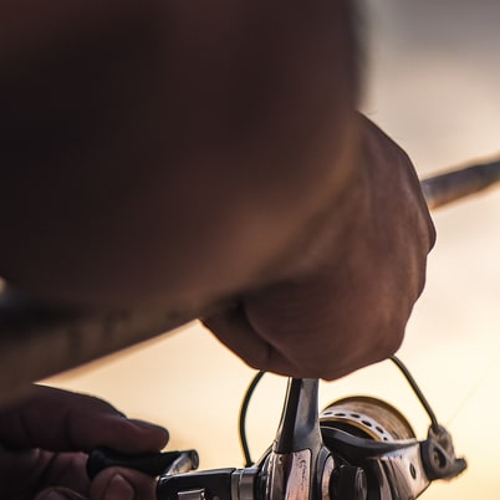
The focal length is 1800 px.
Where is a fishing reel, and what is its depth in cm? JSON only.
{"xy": [309, 474], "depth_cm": 62.2}
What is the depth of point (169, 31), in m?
0.43
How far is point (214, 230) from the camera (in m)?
0.46
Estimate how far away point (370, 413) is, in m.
0.69
